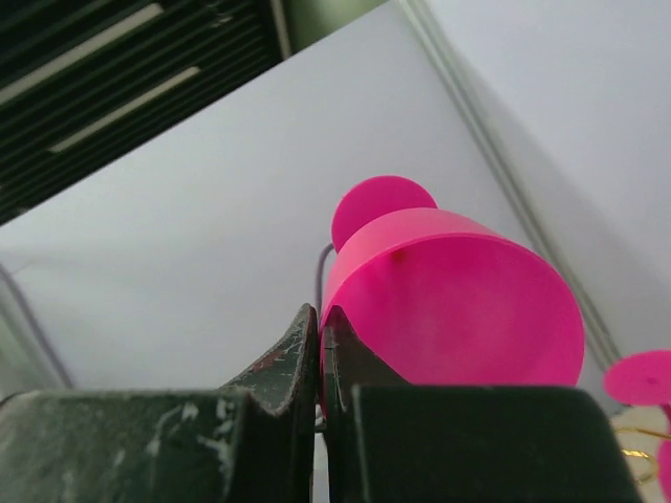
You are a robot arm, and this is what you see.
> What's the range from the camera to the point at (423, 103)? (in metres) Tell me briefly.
The point at (423, 103) is at a depth of 0.806 metres.
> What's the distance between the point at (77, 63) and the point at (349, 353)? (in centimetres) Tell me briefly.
Between the point at (77, 63) and the point at (349, 353), the distance is 282.4 centimetres.
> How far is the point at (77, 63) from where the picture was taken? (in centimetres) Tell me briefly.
The point at (77, 63) sits 226.4 centimetres from the camera.
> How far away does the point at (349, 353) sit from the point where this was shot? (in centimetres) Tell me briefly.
Along the camera's viewing axis, the point at (349, 353) is 9.6 centimetres out.
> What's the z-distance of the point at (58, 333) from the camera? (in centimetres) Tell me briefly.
The point at (58, 333) has a depth from the camera of 82.8 centimetres.
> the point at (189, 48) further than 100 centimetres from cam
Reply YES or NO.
YES
